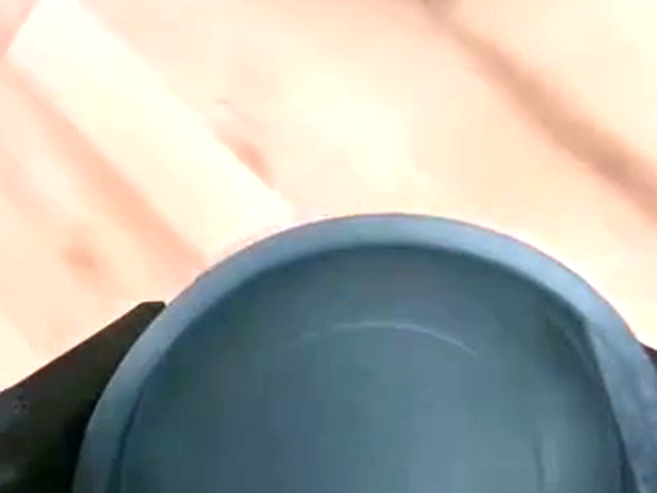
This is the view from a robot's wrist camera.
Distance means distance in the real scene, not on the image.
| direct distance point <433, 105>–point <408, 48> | 2.2 cm |
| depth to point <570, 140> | 23.2 cm |
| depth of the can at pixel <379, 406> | 9.6 cm |
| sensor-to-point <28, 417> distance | 6.7 cm |
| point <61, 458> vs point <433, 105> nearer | Point <61, 458> |
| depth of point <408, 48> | 24.0 cm |
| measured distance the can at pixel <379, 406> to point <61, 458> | 4.5 cm |
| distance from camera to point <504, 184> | 24.1 cm |
